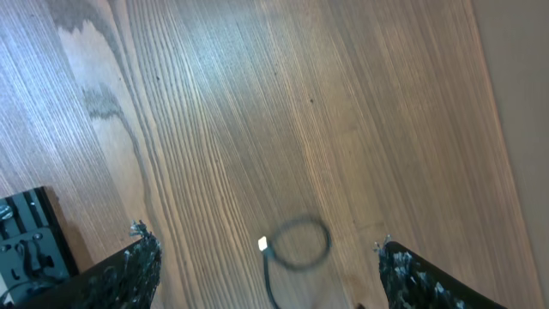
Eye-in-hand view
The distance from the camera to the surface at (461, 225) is 50.3 centimetres.
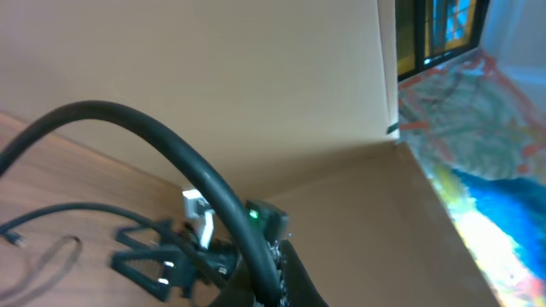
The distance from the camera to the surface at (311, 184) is 112.5 centimetres.
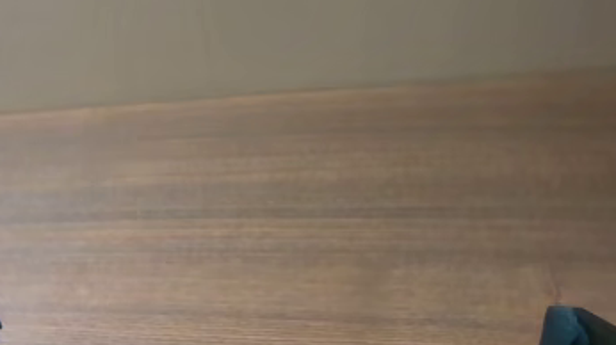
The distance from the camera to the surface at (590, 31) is 56.7 centimetres.
